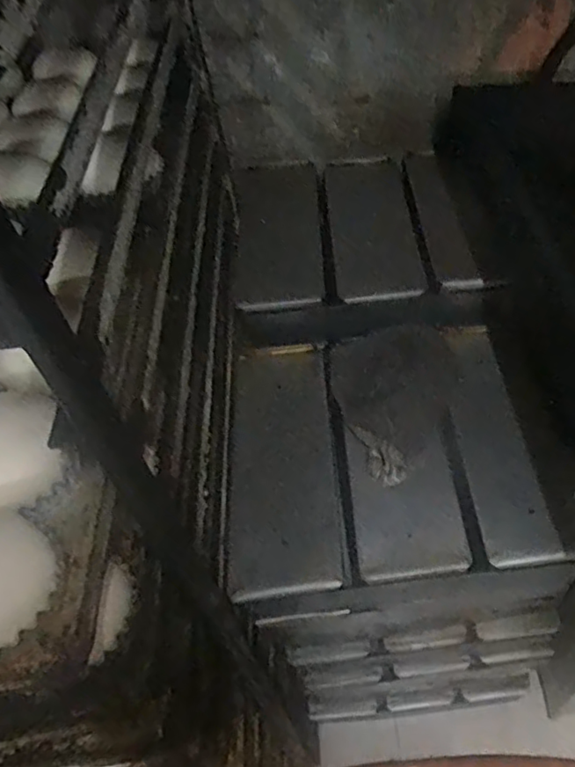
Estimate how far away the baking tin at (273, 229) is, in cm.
113.1
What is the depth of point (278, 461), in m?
0.774
